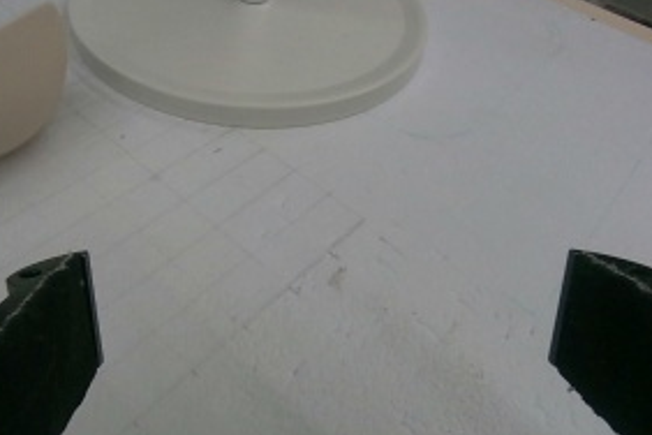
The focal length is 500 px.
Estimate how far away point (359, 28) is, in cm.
27.7
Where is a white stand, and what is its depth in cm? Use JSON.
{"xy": [285, 49], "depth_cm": 26.0}
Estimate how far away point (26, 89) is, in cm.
19.4
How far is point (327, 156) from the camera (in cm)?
23.1
